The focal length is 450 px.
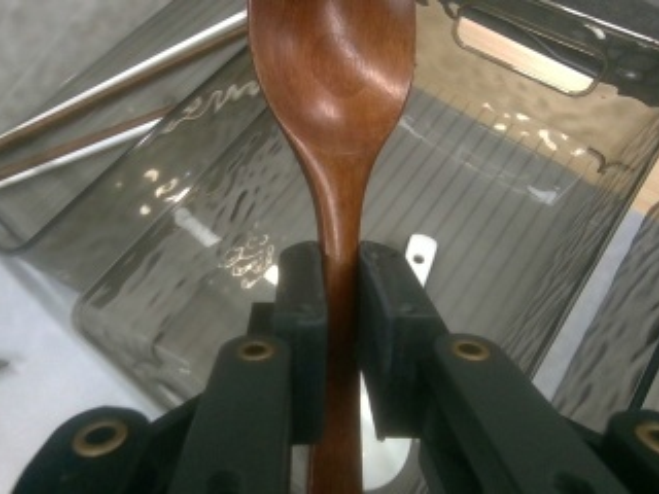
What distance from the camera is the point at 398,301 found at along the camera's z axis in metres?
0.077

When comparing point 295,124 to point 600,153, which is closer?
point 295,124

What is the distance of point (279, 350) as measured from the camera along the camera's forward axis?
0.068m

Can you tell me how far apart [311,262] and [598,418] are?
0.476ft

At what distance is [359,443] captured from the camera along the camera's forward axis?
89mm

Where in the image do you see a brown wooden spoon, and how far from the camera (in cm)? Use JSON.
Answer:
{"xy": [336, 83], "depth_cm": 8.5}

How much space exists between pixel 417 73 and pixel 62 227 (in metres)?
0.237

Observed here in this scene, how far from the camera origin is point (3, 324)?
24.4cm

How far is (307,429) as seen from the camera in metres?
0.073

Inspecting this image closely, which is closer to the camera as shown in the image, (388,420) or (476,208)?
(388,420)

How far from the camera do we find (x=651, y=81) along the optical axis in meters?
0.230

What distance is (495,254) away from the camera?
0.845 ft

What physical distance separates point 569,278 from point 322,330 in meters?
0.154

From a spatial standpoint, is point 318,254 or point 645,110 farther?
point 645,110

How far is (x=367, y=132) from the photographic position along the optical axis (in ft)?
0.287

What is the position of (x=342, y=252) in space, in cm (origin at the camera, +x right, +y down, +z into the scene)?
(0.3, 0.1, 9.2)

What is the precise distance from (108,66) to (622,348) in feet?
1.161

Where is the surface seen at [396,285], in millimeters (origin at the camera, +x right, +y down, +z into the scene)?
(12, 7, 82)
